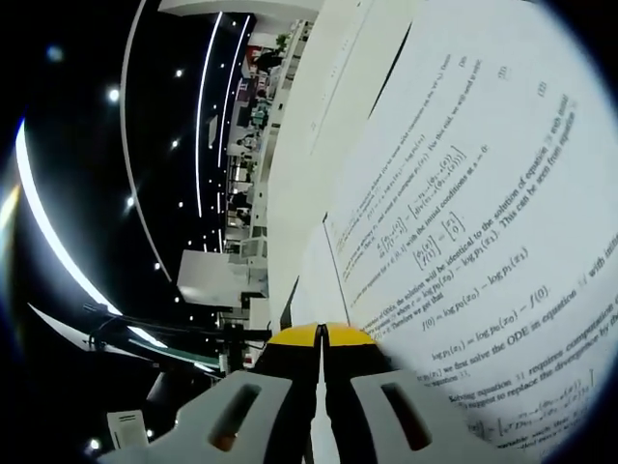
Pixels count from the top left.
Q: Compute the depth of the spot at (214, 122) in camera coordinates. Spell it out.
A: Four hundred seventy-six centimetres
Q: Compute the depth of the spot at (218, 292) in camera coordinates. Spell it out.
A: Three hundred eighty-four centimetres
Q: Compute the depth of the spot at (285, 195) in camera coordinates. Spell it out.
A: Forty-three centimetres
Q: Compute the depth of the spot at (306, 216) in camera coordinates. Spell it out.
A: Twenty-six centimetres
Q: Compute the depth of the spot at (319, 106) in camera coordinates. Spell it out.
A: Twenty-five centimetres
